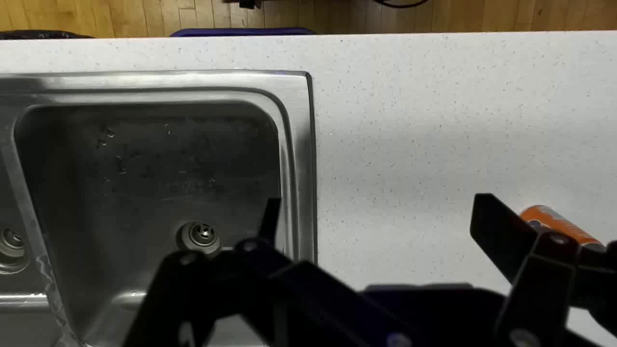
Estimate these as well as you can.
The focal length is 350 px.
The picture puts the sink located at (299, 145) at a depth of forty-seven centimetres.
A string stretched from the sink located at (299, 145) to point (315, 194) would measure eight centimetres.
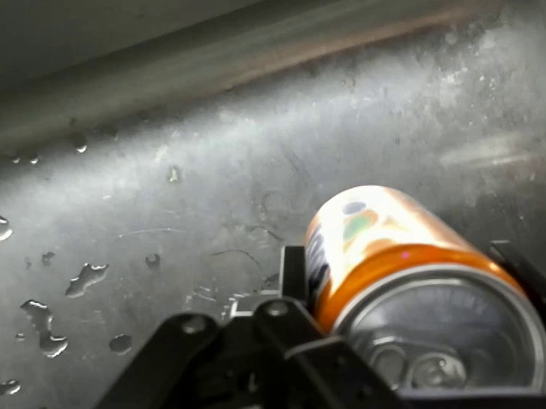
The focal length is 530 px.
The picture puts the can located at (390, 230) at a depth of fourteen centimetres.
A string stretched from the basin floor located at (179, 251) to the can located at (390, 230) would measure fifteen centimetres.
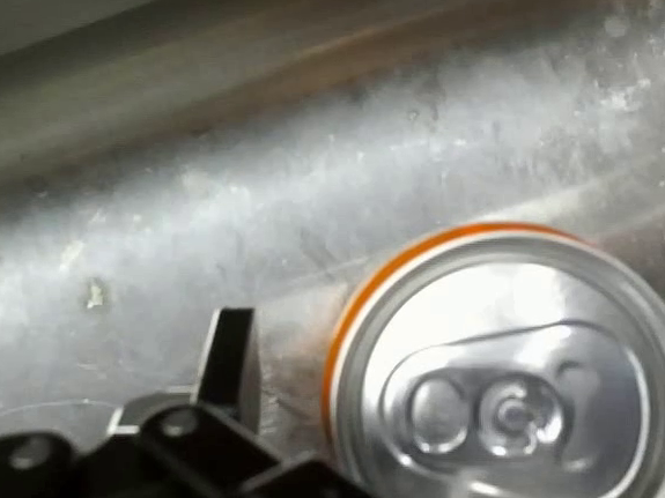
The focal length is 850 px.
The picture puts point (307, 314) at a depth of twenty-two centimetres.
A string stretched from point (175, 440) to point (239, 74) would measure twelve centimetres.
